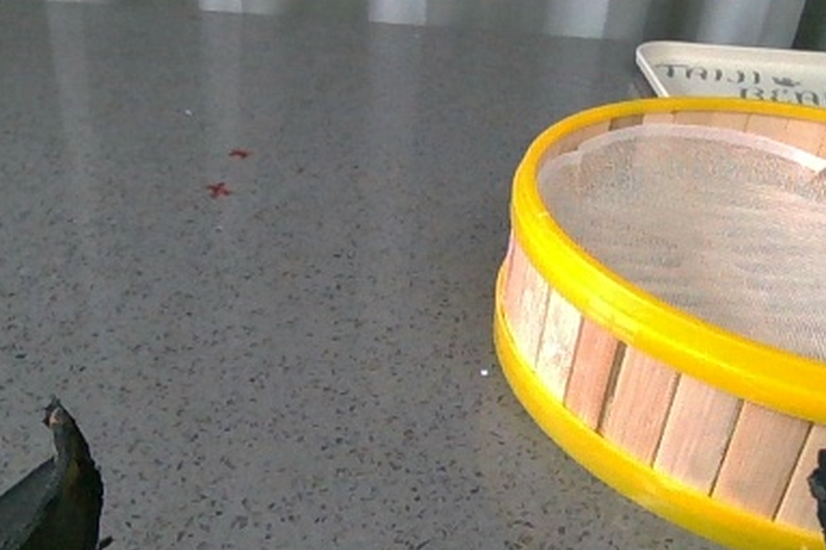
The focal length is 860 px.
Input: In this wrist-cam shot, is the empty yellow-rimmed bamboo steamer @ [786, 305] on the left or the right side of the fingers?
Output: right
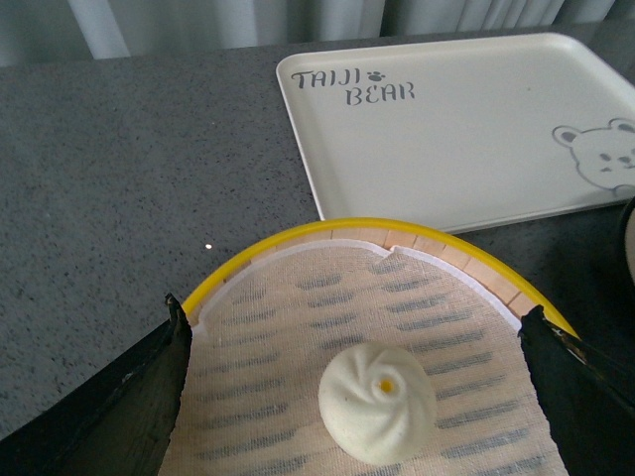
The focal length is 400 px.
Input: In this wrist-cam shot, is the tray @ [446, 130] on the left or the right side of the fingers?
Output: right
